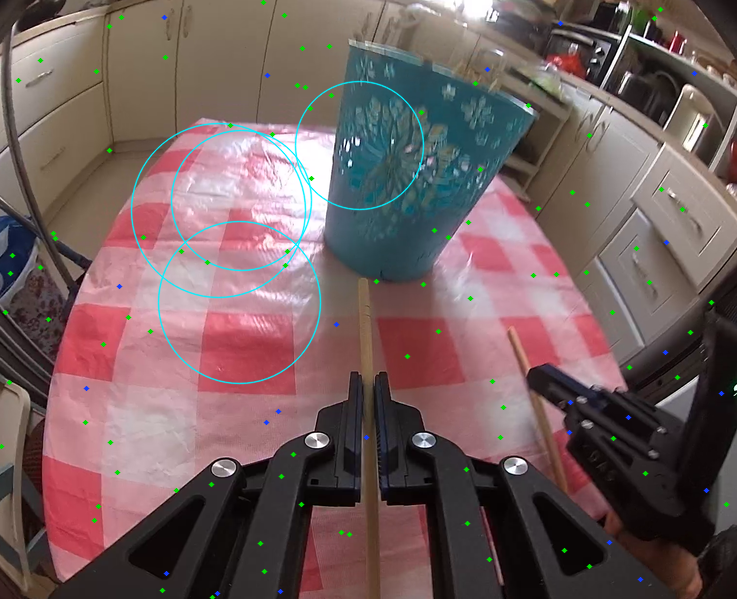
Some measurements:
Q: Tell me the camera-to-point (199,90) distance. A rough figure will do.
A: It's about 82 centimetres away.
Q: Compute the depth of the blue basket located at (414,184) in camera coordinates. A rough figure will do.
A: I'd estimate 16 centimetres.
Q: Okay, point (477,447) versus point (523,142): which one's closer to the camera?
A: It looks like point (477,447) is nearer.
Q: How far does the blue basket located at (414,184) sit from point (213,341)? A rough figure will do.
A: I get 15 centimetres.
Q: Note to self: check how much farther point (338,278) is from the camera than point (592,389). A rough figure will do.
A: By about 7 centimetres.
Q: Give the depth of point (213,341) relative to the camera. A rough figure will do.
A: 16 centimetres.
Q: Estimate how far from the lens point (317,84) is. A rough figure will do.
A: About 90 centimetres.
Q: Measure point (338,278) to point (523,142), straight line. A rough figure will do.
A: I'd say 117 centimetres.
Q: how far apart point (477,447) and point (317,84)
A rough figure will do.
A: roughly 119 centimetres
